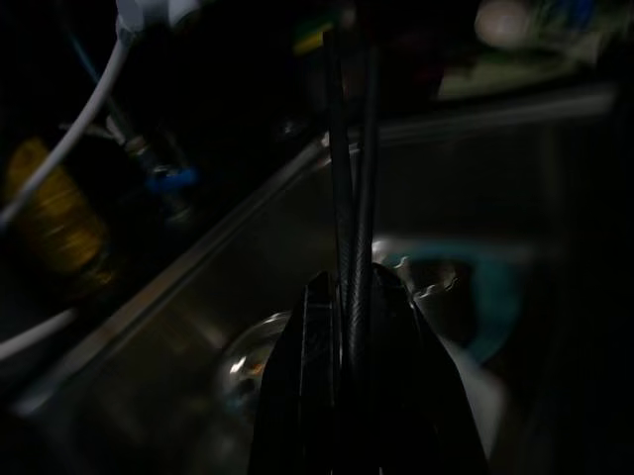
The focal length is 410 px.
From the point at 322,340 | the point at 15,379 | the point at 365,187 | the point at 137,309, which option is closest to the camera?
the point at 322,340

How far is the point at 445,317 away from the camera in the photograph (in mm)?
423

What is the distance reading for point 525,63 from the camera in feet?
1.70

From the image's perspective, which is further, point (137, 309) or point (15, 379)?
point (137, 309)

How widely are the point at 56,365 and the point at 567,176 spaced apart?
548 millimetres

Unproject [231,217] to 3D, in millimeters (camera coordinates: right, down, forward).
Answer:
(-110, -19, 505)

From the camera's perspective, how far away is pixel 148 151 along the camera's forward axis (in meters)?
0.46

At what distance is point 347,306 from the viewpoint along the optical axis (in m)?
0.09

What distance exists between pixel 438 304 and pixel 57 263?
400 mm

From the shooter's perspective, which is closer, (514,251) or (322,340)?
(322,340)

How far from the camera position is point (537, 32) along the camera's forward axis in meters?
0.55

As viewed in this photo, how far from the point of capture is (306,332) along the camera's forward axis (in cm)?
7.7

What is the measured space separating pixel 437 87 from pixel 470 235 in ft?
0.69

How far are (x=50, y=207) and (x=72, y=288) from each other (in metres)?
0.09

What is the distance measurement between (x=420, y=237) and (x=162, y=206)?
1.178 ft

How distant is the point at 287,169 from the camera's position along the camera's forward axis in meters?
0.57

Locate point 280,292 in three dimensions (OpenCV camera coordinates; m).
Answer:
(-0.051, 0.079, 0.533)

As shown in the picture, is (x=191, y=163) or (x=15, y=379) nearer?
(x=15, y=379)

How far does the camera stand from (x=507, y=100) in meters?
0.48

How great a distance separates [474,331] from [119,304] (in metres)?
0.37

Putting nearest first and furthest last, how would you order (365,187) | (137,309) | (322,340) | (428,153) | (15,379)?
(322,340) < (365,187) < (15,379) < (137,309) < (428,153)

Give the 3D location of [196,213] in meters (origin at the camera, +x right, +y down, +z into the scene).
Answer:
(-0.154, -0.024, 0.507)

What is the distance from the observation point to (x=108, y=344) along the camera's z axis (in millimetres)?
387
